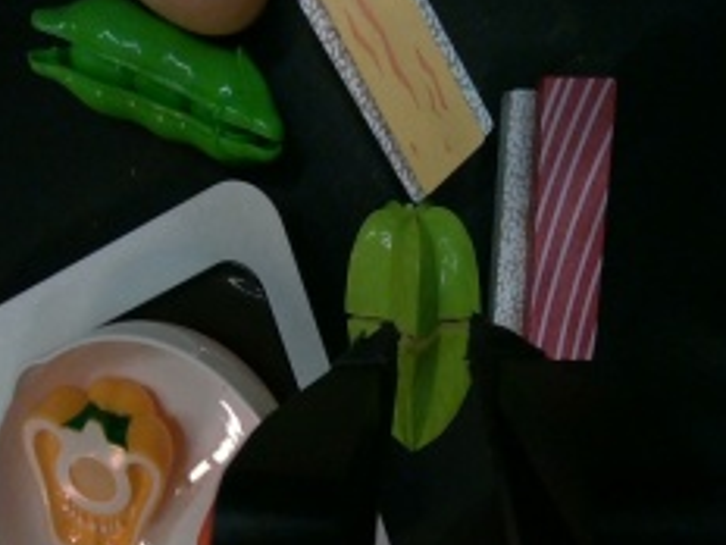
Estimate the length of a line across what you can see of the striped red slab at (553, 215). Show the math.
True size ≈ 3.8 cm
Edge pixels: (497, 211), (603, 220)
Size in pixels = √((603 - 497)² + (220 - 211)²) = 106 px
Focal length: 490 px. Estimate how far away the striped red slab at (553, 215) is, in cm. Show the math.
Depth = focal length × true size / size in pixels = 490 × 3.8 / 106 = 17.6 cm
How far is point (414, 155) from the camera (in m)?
0.171
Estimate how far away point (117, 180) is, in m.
0.204
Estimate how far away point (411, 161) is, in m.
0.172
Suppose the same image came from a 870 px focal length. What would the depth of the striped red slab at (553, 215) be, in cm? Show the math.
Depth = focal length × true size / size in pixels = 870 × 3.8 / 106 = 31.2 cm
